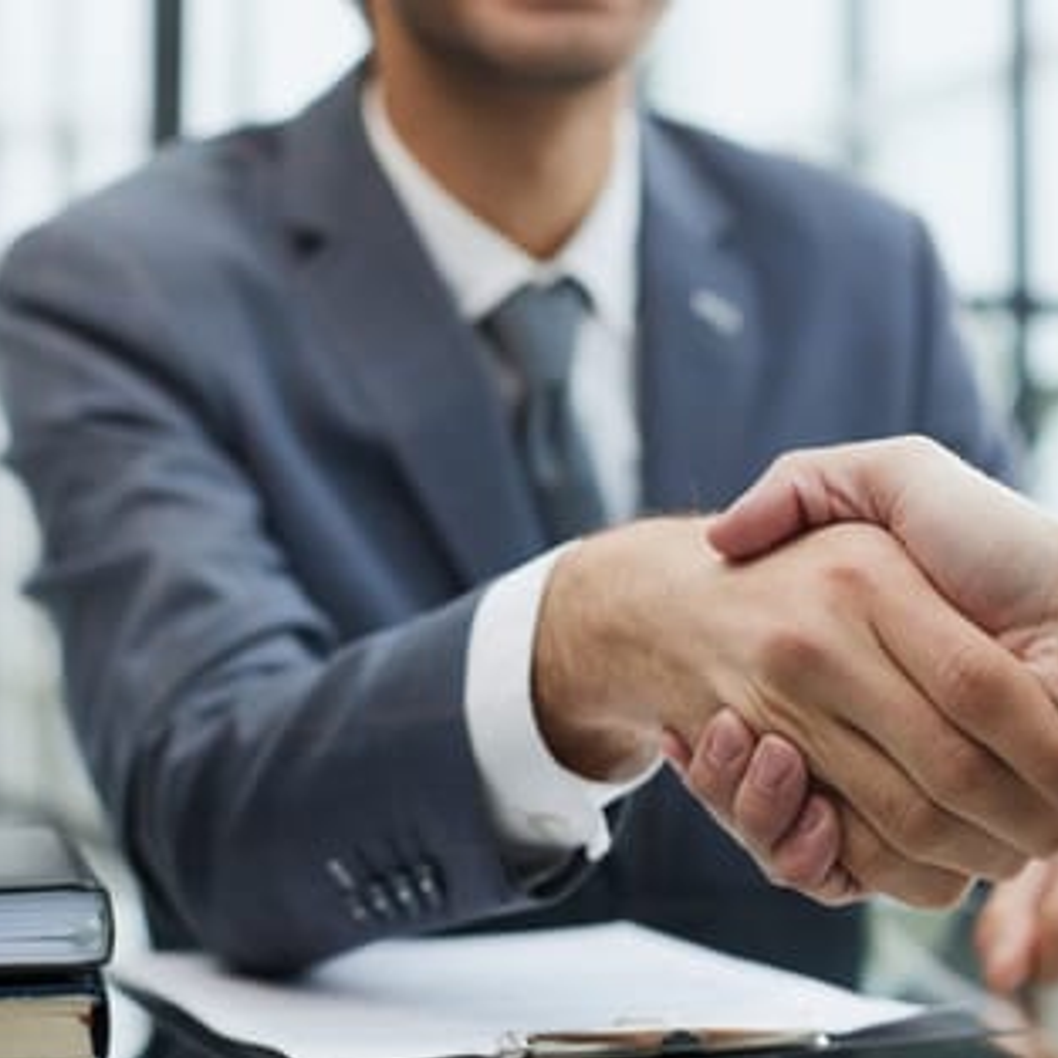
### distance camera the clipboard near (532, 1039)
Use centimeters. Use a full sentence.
The clipboard near (532, 1039) appears at a camera distance of 117.8 cm.

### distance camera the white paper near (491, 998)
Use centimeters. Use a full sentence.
The white paper near (491, 998) appears at a camera distance of 129.6 cm.

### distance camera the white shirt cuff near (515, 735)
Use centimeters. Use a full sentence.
The white shirt cuff near (515, 735) appears at a camera distance of 132.3 cm.

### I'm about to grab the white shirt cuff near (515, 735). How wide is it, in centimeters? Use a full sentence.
Side to side, the width of the white shirt cuff near (515, 735) is about 6.5 cm.

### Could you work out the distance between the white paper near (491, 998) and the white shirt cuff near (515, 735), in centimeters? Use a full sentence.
A string stretched from the white paper near (491, 998) to the white shirt cuff near (515, 735) would measure 9.3 cm.

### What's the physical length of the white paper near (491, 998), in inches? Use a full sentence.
The length of the white paper near (491, 998) is about 10.7 in.

